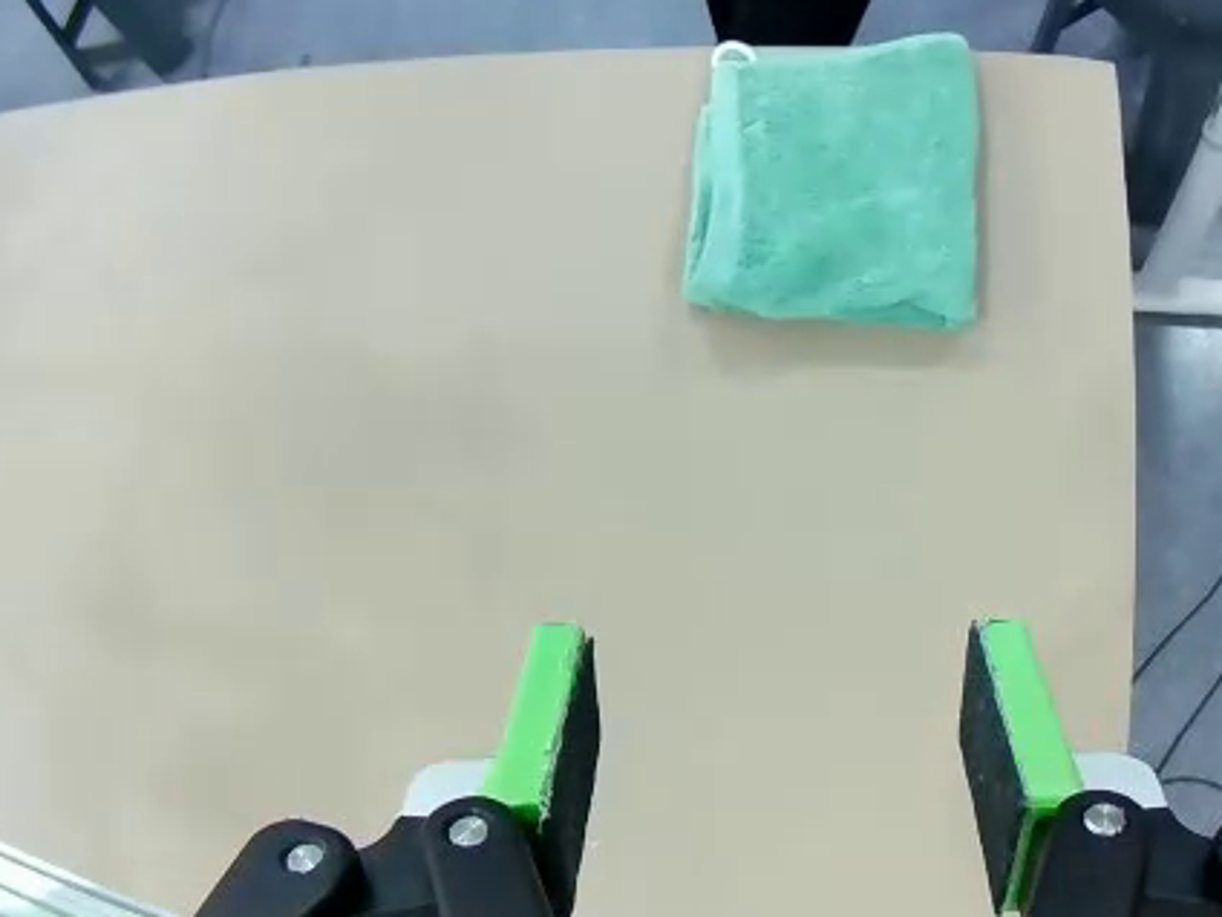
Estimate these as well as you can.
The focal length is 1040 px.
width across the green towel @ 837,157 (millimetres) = 166
